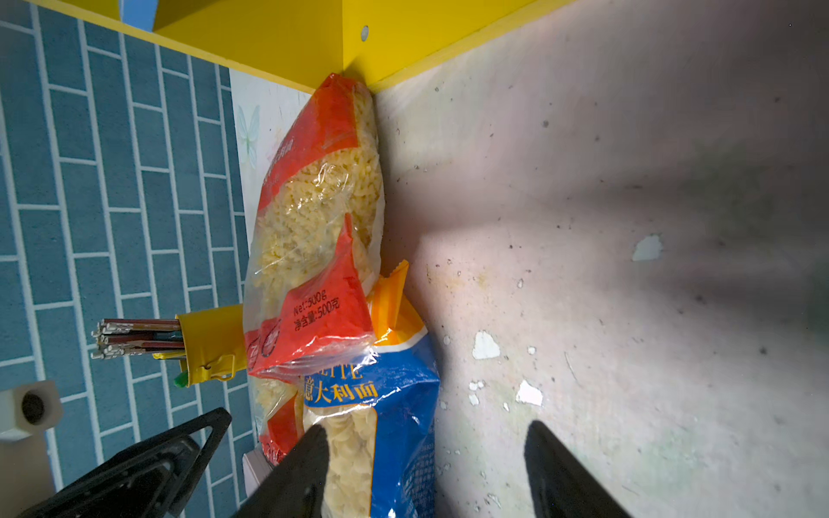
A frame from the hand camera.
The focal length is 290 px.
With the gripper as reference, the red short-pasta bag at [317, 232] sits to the left.
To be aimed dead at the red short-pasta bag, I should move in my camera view up.
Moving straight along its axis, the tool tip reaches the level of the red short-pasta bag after 0.132 metres.
